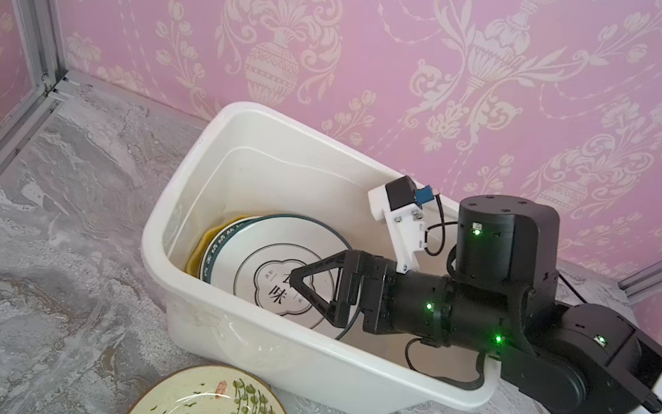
Operator: At which pixel can you see a white plate, and how far away, in cm?
Robot: (252,262), 46.7 cm
Operator: How far does the camera sit from the spot at (502,284) (cm)?
Robot: 29.6 cm.
Operator: depth from camera for the spot at (499,161)
Answer in cm.
Robot: 67.8 cm.
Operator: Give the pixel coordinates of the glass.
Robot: No glass in this image.
Operator: Give a pixel on the bin, and its distance along the optical axis in cm.
Robot: (169,279), 27.6 cm
Operator: how far is it the spot at (455,387) to the yellow plate located at (205,241)
Answer in cm.
Robot: 30.9 cm.
